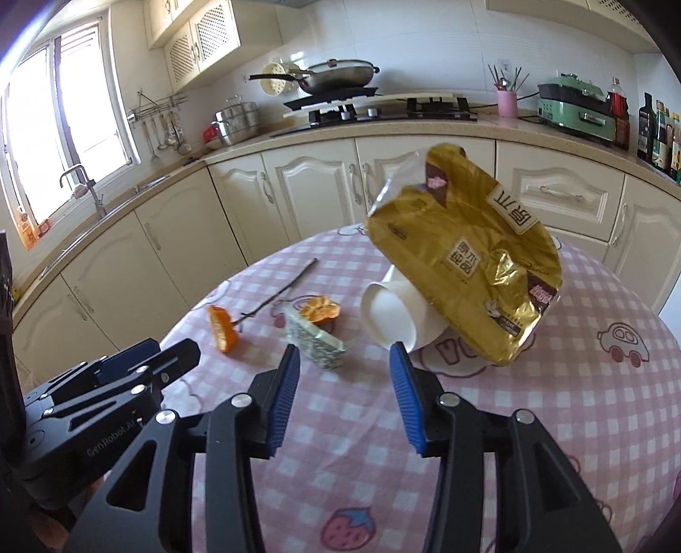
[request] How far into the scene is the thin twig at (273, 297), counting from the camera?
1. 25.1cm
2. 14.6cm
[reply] 1
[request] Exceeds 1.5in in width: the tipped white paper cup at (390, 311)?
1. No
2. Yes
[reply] 2
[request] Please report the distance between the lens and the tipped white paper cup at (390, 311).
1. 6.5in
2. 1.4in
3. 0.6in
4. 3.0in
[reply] 1
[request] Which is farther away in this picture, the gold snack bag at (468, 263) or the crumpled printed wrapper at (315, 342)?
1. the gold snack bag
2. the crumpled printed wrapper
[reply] 2
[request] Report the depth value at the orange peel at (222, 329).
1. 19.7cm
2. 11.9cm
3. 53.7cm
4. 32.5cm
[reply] 1
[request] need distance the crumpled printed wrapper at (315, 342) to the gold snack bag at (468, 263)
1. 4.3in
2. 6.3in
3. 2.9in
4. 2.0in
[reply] 1
